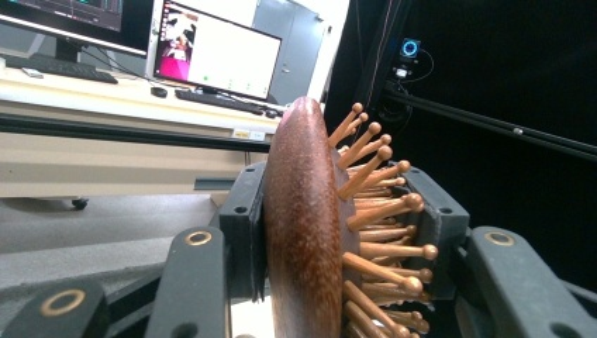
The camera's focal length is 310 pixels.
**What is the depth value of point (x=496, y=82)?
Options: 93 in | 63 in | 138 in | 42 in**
42 in

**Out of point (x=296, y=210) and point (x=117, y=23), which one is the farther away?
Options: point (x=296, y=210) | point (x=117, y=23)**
point (x=117, y=23)

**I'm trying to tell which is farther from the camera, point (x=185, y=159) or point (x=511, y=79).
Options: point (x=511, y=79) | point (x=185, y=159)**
point (x=185, y=159)

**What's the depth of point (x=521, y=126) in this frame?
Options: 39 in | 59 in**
39 in

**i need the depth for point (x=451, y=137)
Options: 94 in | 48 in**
48 in

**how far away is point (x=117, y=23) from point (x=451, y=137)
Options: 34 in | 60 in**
60 in

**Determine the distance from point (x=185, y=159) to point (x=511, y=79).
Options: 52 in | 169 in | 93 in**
52 in

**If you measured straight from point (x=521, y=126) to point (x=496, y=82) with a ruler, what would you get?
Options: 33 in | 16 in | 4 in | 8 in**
8 in

